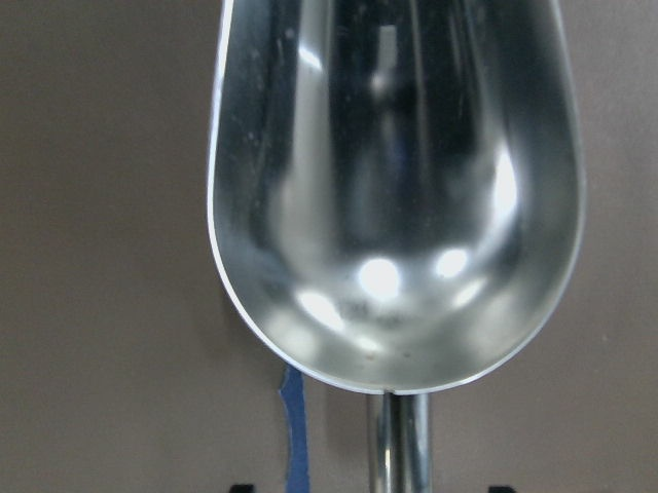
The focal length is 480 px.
Relative to the camera, the scoop @ column 395, row 206 sits at a depth of 5.6 in.
Point column 226, row 143 has a depth from the camera of 5.1 in.
The direct distance between the scoop @ column 395, row 206 and point column 286, row 62 works out to 2.0 in.
Point column 286, row 62 appears at a camera distance of 5.2 in.
Measured from the camera, point column 251, row 97 is 5.2 in away.
Seen from the camera, point column 606, row 114 lies at a depth of 6.5 in.
